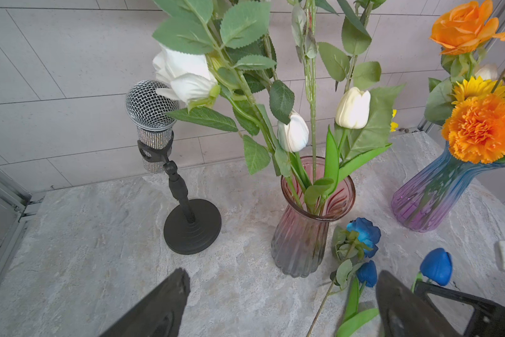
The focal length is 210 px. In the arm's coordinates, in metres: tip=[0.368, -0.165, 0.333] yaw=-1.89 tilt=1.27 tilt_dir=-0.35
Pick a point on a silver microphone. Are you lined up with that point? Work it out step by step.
Silver microphone: at (151, 108)
Where the gripper would land, going straight down: below the image
Gap right in the image ≈ -0.134 m
Gap up in the image ≈ 0.156 m
Image right, in the arm's axes = (cos(yaw), sin(yaw)) = (cos(-1.89), sin(-1.89)) = (-0.314, -0.949)
Image up, in the arm's axes = (-sin(yaw), cos(yaw)) = (0.949, -0.314)
Move = gap right × image right + gap up × image up = -0.134 × (-0.314, -0.949) + 0.156 × (0.949, -0.314) = (0.190, 0.078) m
New position = tip + move = (0.368, -0.165) + (0.190, 0.078) = (0.558, -0.087) m
Distance to move = √(0.190² + 0.078²) = 0.205 m
Lined up (within 0.02 m)? 0.205 ≥ 0.02, so no
